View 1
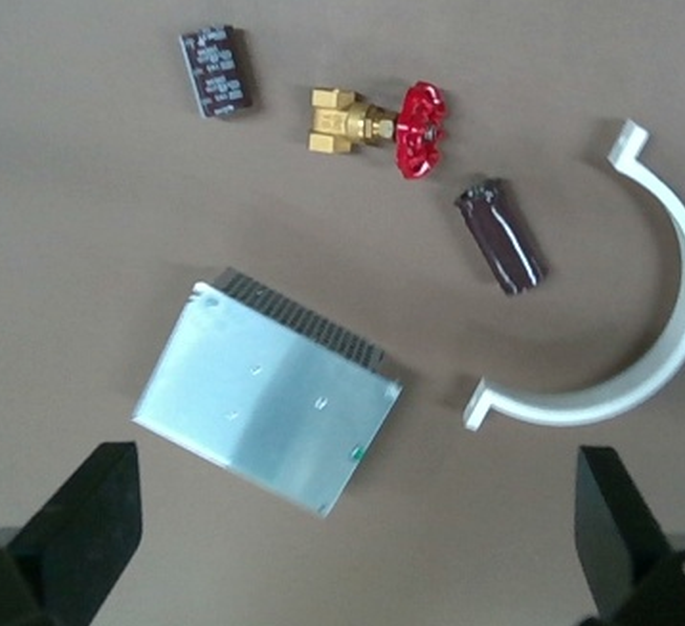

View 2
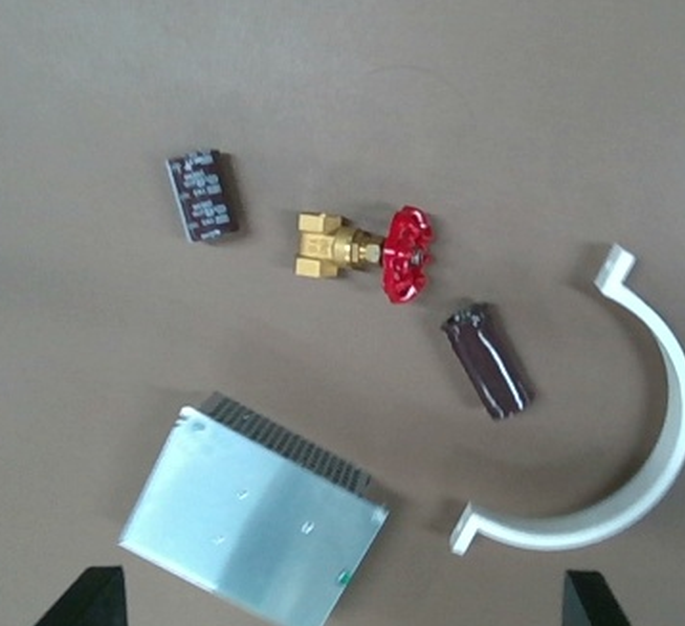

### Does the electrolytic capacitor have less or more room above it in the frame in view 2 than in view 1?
more

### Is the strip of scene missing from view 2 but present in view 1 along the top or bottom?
bottom

